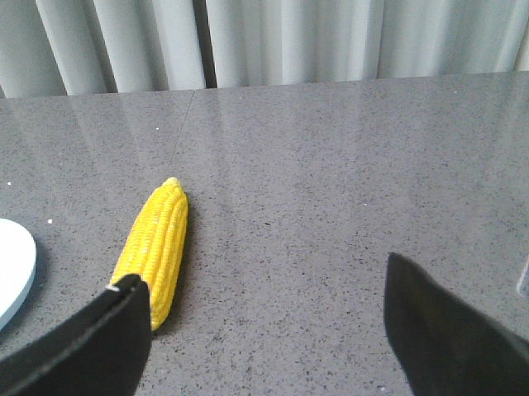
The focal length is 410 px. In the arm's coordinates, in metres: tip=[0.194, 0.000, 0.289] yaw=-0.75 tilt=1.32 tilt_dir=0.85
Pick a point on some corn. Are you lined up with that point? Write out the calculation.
Corn: at (151, 255)
Where the gripper would land if lowered vertically: below the image
Error right in the image ≈ -0.105 m
Error up in the image ≈ 0.155 m
Image right, in the arm's axes = (cos(yaw), sin(yaw)) = (cos(-0.75), sin(-0.75)) = (0.732, -0.682)
Image up, in the arm's axes = (-sin(yaw), cos(yaw)) = (0.682, 0.732)
Move = error right × image right + error up × image up = -0.105 × (0.732, -0.682) + 0.155 × (0.682, 0.732) = (0.029, 0.185) m
New position = tip + move = (0.194, 0.000) + (0.029, 0.185) = (0.223, 0.185) m
Distance to move = √(0.029² + 0.185²) = 0.187 m
Lined up (within 0.02 m)? 0.187 ≥ 0.02, so no
